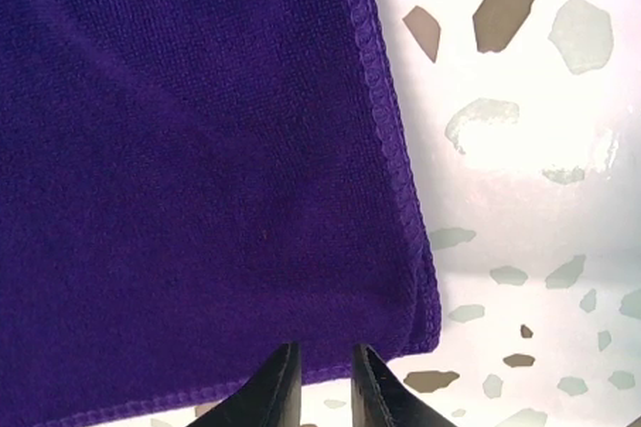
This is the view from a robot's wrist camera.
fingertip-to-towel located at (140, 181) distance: 2.8 inches
